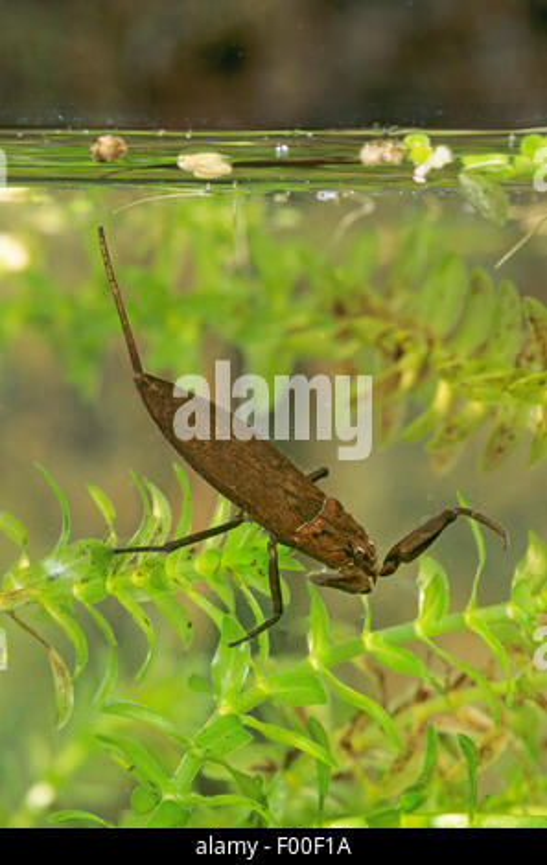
The image puts the point at (x=297, y=249) at a depth of 99 mm.
In camera coordinates, the point at (x=293, y=391) has a depth of 96 mm.
From where the picture was taken, the floating debris near (x=205, y=164) is about 100 mm away.
The range from the camera to the brown insect body near (x=273, y=490) is 81 mm.
The estimated distance from the point at (x=297, y=249) to the floating debris near (x=205, y=164) is 9 mm.
